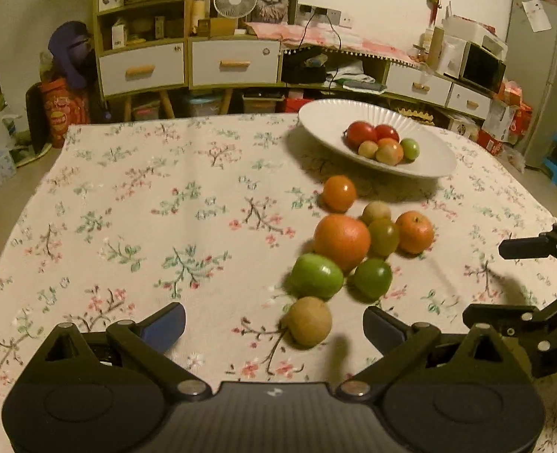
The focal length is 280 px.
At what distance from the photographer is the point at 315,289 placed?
17.0 centimetres

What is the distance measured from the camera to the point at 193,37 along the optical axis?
0.878m

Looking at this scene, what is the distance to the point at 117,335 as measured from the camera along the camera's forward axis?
7.6 centimetres

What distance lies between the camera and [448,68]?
1173mm

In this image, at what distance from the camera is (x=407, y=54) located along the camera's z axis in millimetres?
1167

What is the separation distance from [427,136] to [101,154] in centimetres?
44.1

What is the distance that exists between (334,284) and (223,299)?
0.235 feet

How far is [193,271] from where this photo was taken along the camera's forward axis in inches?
7.24

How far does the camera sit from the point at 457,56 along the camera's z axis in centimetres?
109.6

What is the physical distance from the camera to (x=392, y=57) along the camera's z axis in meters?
1.080

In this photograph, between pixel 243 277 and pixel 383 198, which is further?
pixel 383 198

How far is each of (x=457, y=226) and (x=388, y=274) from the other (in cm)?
14.0

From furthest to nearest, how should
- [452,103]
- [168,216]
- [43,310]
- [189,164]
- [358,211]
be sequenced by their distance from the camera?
1. [452,103]
2. [189,164]
3. [358,211]
4. [168,216]
5. [43,310]

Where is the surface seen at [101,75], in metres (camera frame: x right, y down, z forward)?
(-0.710, -0.626, 0.832)

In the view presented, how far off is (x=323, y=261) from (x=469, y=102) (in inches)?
71.38

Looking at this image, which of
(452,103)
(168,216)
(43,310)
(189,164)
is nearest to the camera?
(43,310)

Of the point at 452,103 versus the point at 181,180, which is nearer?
the point at 181,180

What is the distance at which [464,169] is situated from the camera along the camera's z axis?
0.357 m

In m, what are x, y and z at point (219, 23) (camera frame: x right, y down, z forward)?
(-0.227, -0.804, 0.859)

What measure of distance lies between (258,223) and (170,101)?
1.088 m

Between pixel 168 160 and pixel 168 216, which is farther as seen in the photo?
pixel 168 160

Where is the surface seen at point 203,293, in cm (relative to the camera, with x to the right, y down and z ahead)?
(-4.8, 4.3, 17.3)

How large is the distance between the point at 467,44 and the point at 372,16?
21.84 inches
